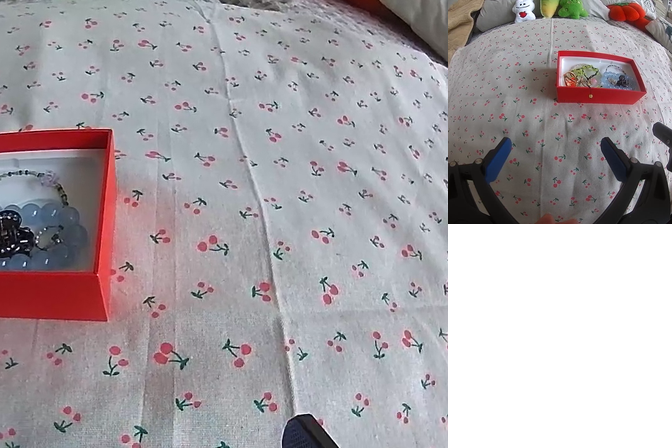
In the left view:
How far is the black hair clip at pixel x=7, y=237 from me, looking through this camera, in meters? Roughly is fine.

about 0.16 m

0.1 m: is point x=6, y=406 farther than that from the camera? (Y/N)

Y

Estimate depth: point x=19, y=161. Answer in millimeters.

about 200 mm

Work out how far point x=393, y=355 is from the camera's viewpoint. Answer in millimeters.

about 215 mm

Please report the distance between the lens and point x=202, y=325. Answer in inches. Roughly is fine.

about 8 in

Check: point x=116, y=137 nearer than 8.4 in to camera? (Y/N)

N

